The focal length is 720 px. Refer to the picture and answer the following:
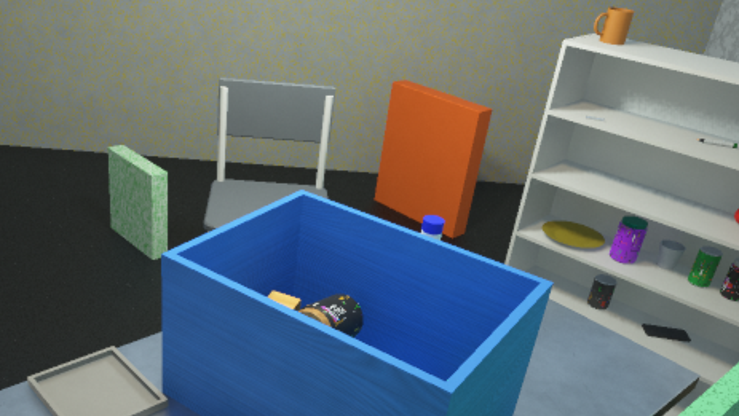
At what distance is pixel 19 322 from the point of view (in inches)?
97.70

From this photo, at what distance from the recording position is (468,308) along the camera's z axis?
1.015 metres

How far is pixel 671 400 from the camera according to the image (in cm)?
113.8

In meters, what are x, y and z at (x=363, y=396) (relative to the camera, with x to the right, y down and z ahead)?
(-0.008, 0.204, 0.773)

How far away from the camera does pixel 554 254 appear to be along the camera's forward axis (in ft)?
9.448

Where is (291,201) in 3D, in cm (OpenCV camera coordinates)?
(-11.9, -0.9, 108.5)

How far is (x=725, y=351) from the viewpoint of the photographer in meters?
2.541

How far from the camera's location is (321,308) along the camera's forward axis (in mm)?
1005

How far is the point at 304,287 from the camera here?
3.819ft

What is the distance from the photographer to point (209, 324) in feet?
2.860

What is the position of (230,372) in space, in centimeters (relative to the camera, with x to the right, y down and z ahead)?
(-17.4, 20.5, 87.8)

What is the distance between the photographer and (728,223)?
7.792 ft
